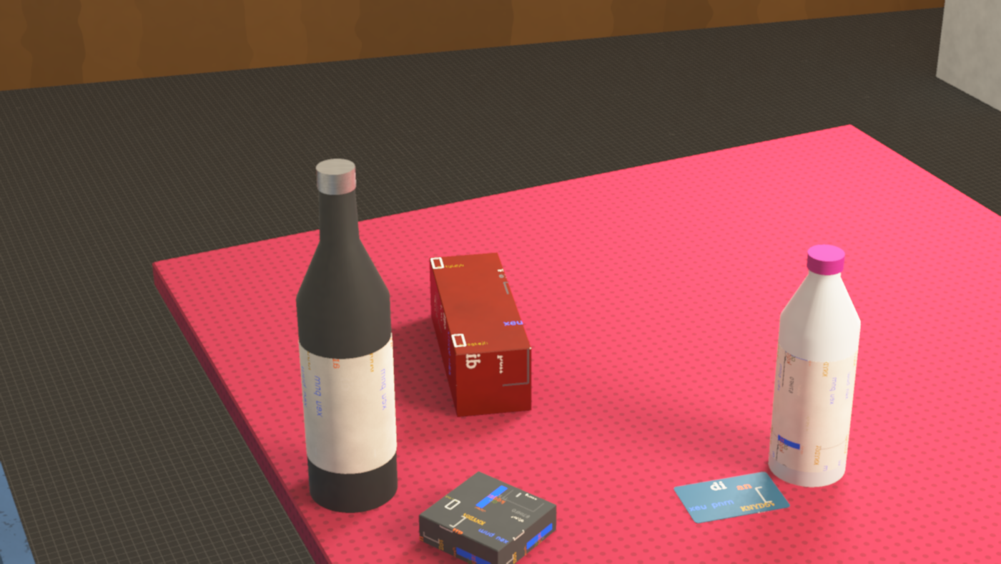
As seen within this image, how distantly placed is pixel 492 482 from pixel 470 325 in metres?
0.20

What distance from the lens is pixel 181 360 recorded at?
3408mm

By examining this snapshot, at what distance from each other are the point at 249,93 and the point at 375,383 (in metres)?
3.38

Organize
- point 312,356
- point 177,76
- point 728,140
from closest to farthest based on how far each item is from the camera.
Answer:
point 312,356, point 728,140, point 177,76

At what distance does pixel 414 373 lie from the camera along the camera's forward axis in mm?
1637

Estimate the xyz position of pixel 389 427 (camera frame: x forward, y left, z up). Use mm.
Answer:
(1423, 92, -121)

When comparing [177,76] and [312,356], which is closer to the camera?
[312,356]

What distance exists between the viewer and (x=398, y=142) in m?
4.36

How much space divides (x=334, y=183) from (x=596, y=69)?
3545 mm

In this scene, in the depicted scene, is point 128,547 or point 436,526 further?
point 128,547

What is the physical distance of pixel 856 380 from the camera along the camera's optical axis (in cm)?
162.0

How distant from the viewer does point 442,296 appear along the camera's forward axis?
5.352 feet

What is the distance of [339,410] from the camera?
1.39 meters

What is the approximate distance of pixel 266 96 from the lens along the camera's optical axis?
464.1 centimetres

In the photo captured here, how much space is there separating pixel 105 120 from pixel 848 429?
11.046 feet

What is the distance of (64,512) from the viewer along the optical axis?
2.96 meters

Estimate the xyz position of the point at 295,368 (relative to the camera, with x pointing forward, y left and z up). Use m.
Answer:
(1.647, 0.197, -0.083)
